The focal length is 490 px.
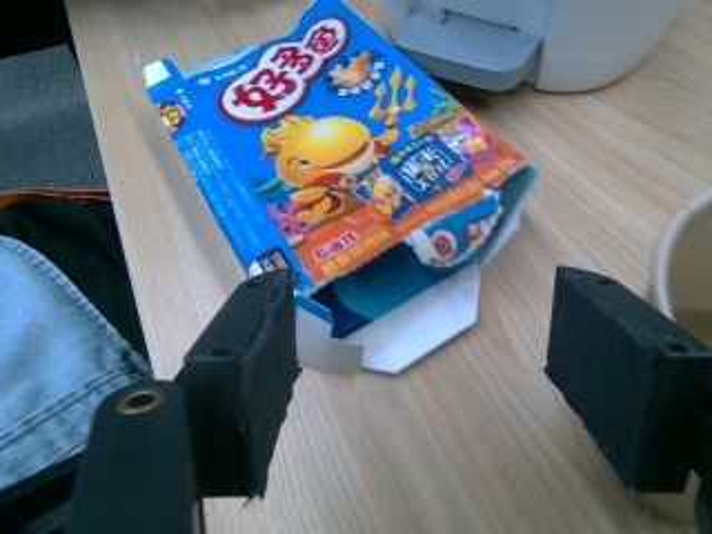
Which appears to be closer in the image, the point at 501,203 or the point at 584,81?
the point at 501,203

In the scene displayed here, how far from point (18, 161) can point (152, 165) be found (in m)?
1.306

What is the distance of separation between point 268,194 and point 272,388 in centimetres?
12.4

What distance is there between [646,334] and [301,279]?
11.4 centimetres

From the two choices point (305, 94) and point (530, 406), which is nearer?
point (530, 406)

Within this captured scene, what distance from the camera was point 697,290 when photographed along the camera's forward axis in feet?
0.430

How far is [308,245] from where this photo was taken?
172 millimetres

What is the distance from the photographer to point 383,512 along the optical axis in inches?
5.88

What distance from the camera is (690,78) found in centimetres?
24.6

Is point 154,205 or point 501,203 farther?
point 154,205

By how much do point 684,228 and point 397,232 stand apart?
0.282 ft

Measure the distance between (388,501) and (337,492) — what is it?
0.054ft

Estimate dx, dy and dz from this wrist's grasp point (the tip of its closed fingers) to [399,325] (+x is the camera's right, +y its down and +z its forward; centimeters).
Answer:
(0.2, 1.6, 7.0)

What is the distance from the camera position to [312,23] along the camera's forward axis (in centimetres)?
24.8

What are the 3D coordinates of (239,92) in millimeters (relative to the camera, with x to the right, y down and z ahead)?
(-56, -84, 234)

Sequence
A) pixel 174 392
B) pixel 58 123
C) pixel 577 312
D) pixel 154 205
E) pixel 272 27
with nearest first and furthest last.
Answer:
pixel 174 392, pixel 577 312, pixel 154 205, pixel 272 27, pixel 58 123

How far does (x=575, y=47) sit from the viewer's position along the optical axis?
0.733 ft

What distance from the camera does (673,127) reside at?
0.747 feet

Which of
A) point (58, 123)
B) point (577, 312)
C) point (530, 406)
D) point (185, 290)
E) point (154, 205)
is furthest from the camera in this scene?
point (58, 123)

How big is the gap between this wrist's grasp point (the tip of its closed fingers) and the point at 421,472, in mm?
74

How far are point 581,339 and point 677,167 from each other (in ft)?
0.584

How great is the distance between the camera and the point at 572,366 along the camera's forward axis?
0.286 feet

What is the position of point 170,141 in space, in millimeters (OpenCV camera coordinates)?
(-97, -66, 259)

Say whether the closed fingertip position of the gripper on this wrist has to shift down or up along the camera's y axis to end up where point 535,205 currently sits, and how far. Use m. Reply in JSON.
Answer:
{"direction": "up", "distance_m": 0.033}

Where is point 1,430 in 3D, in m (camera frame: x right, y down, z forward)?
(-0.144, 0.067, 0.203)

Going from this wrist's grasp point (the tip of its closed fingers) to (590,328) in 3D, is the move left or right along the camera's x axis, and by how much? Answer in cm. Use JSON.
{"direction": "right", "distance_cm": 2.6}

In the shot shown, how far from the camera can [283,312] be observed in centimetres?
8.9
